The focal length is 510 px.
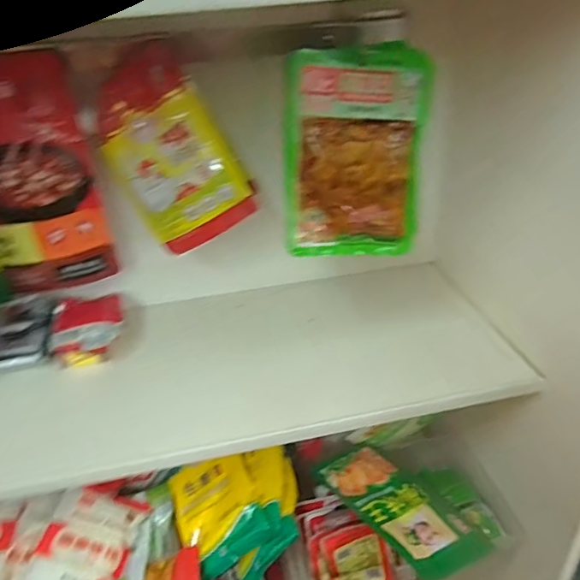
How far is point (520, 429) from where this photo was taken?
0.651 metres

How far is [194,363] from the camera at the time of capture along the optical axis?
69.0 centimetres

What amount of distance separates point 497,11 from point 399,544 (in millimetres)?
605

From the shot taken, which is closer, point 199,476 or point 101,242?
point 101,242

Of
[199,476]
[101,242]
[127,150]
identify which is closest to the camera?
[127,150]

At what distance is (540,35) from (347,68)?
0.203 meters

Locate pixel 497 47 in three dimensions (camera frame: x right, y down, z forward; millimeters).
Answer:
(228, -266, 559)

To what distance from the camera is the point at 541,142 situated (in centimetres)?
56.0

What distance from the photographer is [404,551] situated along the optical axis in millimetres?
588

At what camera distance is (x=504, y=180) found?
2.003ft

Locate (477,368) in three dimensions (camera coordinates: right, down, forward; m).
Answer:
(0.242, 0.101, 0.655)

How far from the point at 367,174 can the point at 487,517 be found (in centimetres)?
52.7

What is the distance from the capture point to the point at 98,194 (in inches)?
24.70

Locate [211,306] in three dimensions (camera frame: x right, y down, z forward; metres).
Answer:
(-0.113, 0.024, 0.734)

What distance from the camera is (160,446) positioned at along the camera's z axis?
624 millimetres

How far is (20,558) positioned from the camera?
0.622 m

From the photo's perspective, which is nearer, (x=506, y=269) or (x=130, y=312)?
(x=506, y=269)

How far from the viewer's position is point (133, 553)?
663 mm

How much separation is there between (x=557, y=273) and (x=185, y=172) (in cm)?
43.9

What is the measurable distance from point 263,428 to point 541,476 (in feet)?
1.166

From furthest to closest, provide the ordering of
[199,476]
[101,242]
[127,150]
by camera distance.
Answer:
[199,476], [101,242], [127,150]

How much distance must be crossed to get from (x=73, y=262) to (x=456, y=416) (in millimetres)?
588

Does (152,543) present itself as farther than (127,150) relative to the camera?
Yes
